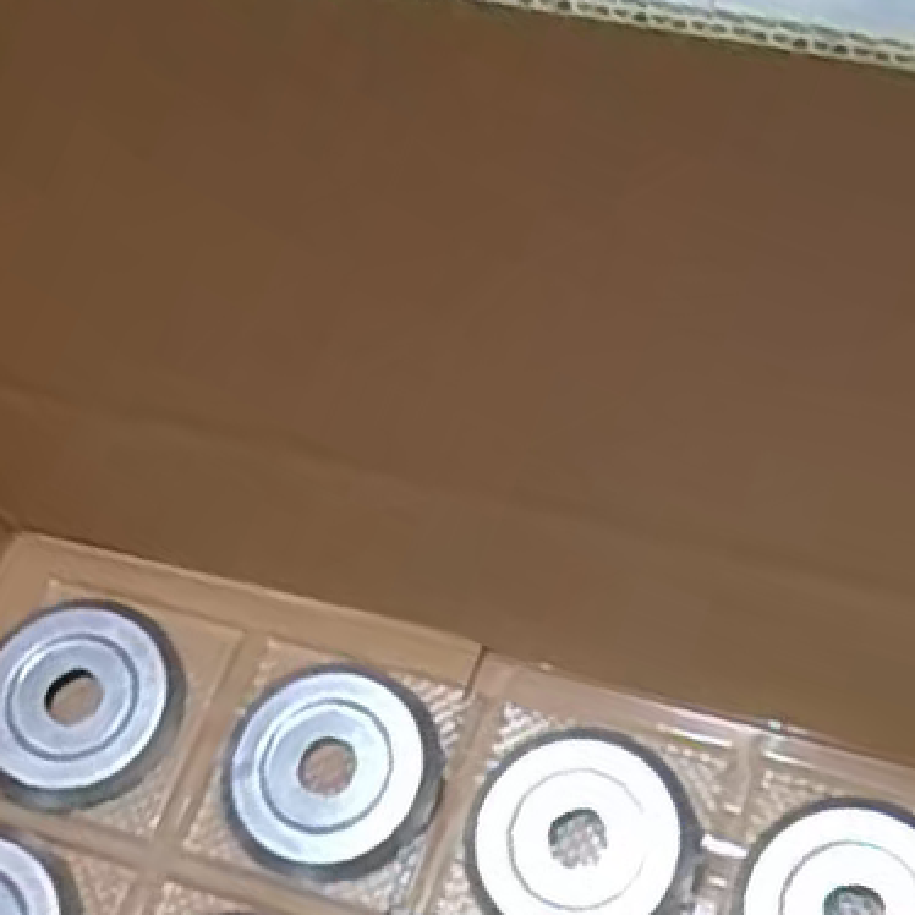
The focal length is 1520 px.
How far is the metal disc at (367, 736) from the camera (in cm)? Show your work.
Edges: (223, 769), (442, 769)
True span ≈ 8.4 cm
Apparent span = 442 − 223 = 219 px
Distance from the camera = focal length × true span / apparent span = 1520 × 8.4 / 219 = 58.3 cm
